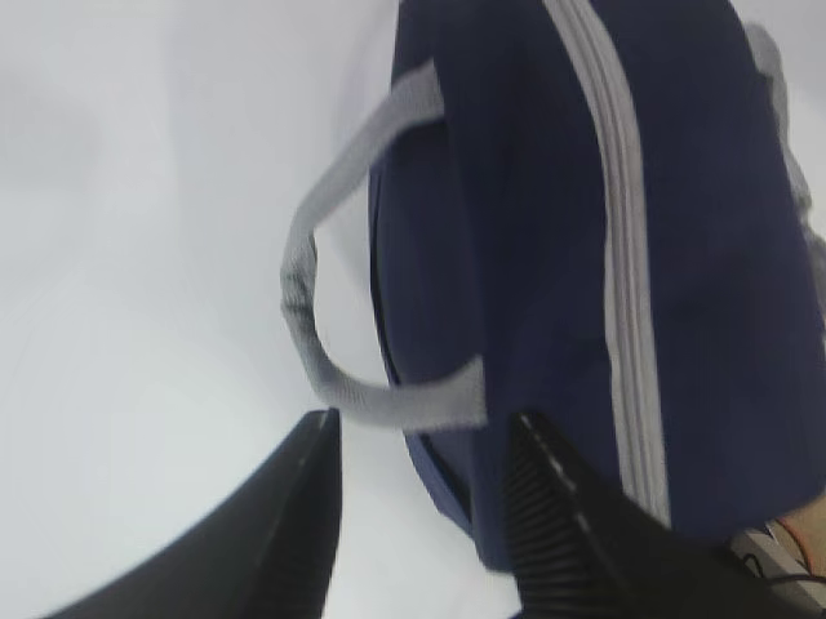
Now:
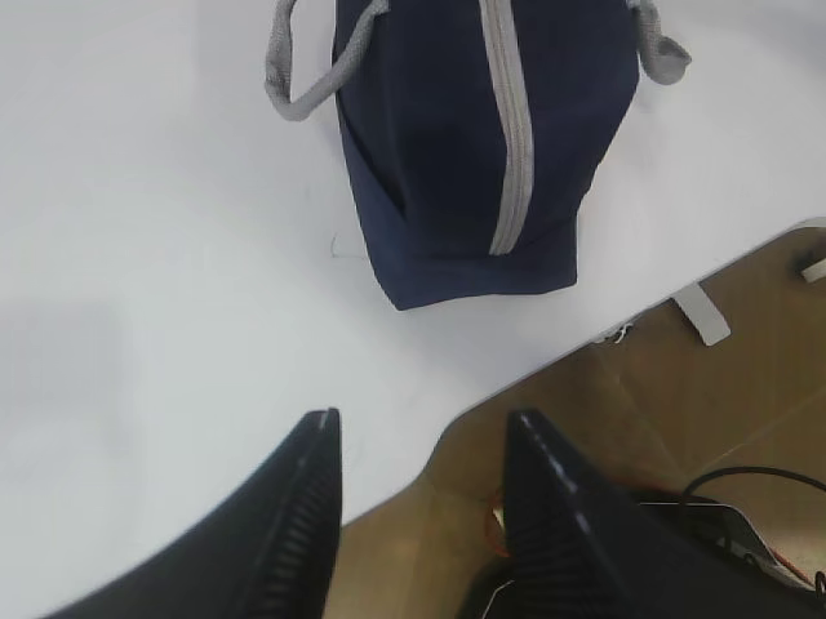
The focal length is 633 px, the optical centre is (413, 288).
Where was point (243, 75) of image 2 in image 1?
[228, 186]
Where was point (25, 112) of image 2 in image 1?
out of view
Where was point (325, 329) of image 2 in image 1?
[351, 541]
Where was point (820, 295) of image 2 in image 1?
out of view
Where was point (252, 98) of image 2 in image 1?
[242, 221]
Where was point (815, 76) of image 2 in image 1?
out of view
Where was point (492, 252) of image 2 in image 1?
hidden
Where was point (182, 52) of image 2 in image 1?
[146, 151]
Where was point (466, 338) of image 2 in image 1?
hidden
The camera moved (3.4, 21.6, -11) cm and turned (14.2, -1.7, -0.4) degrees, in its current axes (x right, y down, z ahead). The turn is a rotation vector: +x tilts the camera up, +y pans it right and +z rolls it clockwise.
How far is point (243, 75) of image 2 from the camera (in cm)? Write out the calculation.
In image 1: (228, 186)
Lens distortion: small
Without the rotation = (228, 186) rotated by (-14.2, 1.7, 0.4) degrees = (250, 343)
Disparity in y = 343 - 75 = 268 px
Pixels from centre = 343 - 288 = 55 px
Depth = (focal length · move down - pixels from centre · move ahead) / disparity = (633 · 21.6 - 55 · (-11)) / 268 = (13672.8 - (-605)) / 268 = 14277.8 / 268 = 53.3 cm
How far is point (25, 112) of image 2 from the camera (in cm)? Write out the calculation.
In image 1: out of view, so can't triangulate
Depth by eye ≈ 52.0 cm
